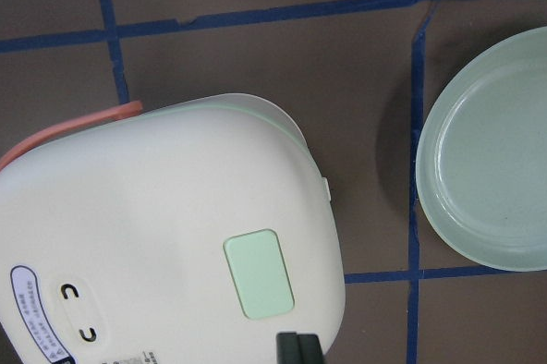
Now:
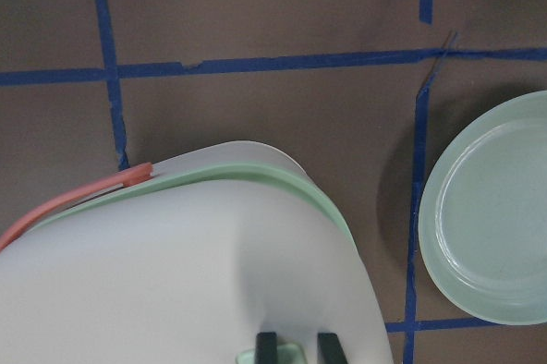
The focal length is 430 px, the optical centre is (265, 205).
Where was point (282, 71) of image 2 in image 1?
[274, 22]
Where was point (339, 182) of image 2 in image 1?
[337, 132]
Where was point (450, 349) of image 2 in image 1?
[455, 298]
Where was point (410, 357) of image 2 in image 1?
[415, 305]
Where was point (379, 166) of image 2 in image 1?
[376, 115]
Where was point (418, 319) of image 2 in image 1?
[422, 267]
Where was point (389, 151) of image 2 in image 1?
[386, 98]
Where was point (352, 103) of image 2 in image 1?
[346, 52]
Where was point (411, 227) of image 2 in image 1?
[411, 176]
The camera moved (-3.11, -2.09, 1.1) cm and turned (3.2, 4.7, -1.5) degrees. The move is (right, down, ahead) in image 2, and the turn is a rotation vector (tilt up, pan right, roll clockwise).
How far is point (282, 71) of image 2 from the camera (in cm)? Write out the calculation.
Match in image 1: (274, 22)
Lens distortion: small
With the camera's turn undone = (274, 22) rotated by (-3.2, -4.7, 1.5) degrees = (243, 49)
Disparity in x = 243 - 282 = -39 px
Pixels from centre = 243 - 265 = -22 px
Depth = (focal length · move right - pixels from centre · move ahead) / disparity = (430 · (-3.11) - (-22) · 1.1) / (-39) = (-1337.3 - (-24.2)) / (-39) = -1313.1 / (-39) = 33.7 cm
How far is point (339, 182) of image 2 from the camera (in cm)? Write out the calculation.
Match in image 1: (337, 132)
Lens distortion: small
With the camera's turn undone = (337, 132) rotated by (-3.2, -4.7, 1.5) degrees = (302, 159)
Disparity in x = 302 - 339 = -37 px
Pixels from centre = 302 - 265 = 37 px
Depth = (focal length · move right - pixels from centre · move ahead) / disparity = (430 · (-3.11) - 37 · 1.1) / (-37) = (-1337.3 - 40.7) / (-37) = -1378 / (-37) = 37.2 cm
